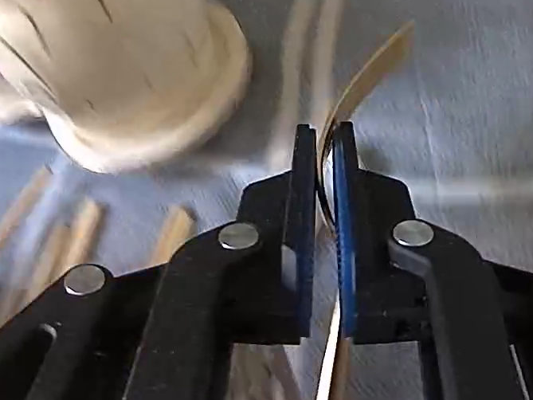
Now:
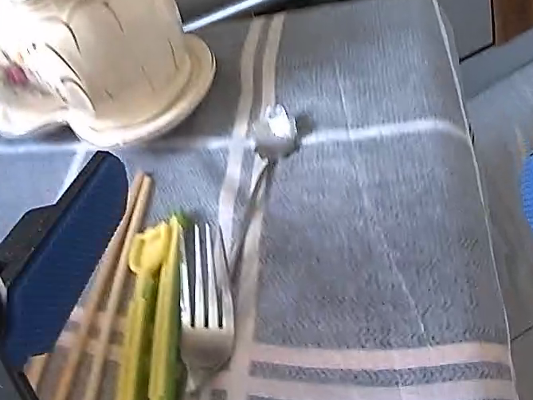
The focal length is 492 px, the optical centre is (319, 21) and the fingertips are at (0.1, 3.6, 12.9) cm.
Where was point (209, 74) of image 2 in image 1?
[239, 68]
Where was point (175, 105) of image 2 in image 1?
[191, 116]
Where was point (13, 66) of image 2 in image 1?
out of view
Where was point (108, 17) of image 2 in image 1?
[89, 1]
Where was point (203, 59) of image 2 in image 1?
[231, 42]
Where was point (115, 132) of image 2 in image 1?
[103, 149]
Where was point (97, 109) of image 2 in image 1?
[76, 120]
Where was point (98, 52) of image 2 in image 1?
[72, 50]
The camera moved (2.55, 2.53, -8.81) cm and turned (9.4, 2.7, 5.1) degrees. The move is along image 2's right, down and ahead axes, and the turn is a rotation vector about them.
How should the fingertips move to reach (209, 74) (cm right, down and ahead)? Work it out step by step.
In image 1: (239, 68)
Lens distortion: small
With the camera's turn undone = (239, 68) rotated by (-9.4, -2.7, -5.1) degrees = (220, 161)
Disparity in y = 161 − 74 = 87 px
Pixels from centre = 161 − 21 = 140 px
Depth = (focal length × move down − pixels from centre × move ahead) ÷ disparity = (492 × 2.53 − 140 × (-8.81)) ÷ 87 = (1244.76 − (-1233.4)) ÷ 87 = 2478.16 ÷ 87 = 28.5 cm
Right of the camera ≈ -6.5 cm
Down from the camera ≈ 3.1 cm
From the fingertips = (right, down, depth) − fingertips = (-6.5, 3.1, 28.5) − (0.1, 3.6, 12.9) = (-6.6, -0.5, 15.6) cm
Between the fingers? no
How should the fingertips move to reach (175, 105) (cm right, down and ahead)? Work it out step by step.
In image 1: (191, 116)
Lens distortion: small
With the camera's turn undone = (191, 116) rotated by (-9.4, -2.7, -5.1) degrees = (172, 218)
Disparity in y = 218 − 105 = 113 px
Pixels from centre = 218 − 21 = 197 px
Depth = (focal length × move down − pixels from centre × move ahead) ÷ disparity = (492 × 2.53 − 197 × (-8.81)) ÷ 113 = (1244.76 − (-1735.57)) ÷ 113 = 2980.33 ÷ 113 = 26.4 cm
Right of the camera ≈ -8.0 cm
Down from the camera ≈ 4.7 cm
From the fingertips = (right, down, depth) − fingertips = (-8.0, 4.7, 26.4) − (0.1, 3.6, 12.9) = (-8.1, 1.1, 13.5) cm
Between the fingers? no
